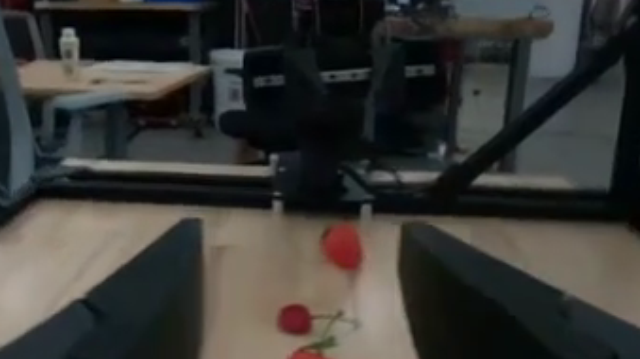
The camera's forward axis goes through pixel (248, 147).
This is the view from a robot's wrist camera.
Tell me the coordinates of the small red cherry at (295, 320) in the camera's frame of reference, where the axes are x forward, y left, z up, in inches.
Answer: [19.3, -1.5, -5.5]
